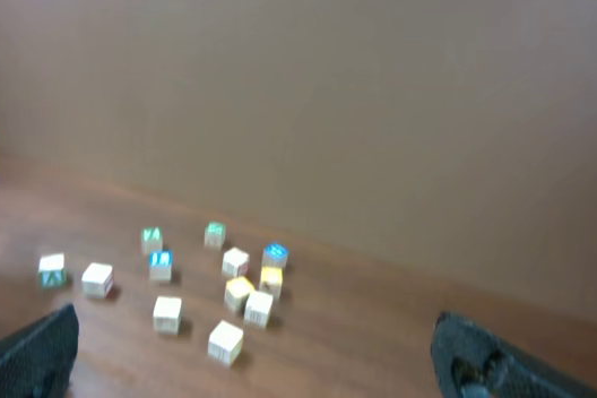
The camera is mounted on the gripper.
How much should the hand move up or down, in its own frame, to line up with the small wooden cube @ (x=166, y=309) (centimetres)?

Down: 24.2 centimetres.

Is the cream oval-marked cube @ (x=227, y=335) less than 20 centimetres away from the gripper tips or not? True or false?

False.

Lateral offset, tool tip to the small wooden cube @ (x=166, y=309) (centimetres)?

Left: 11.0 centimetres.

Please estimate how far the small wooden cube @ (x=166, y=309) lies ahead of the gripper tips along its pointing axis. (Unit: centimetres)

27.4 centimetres.

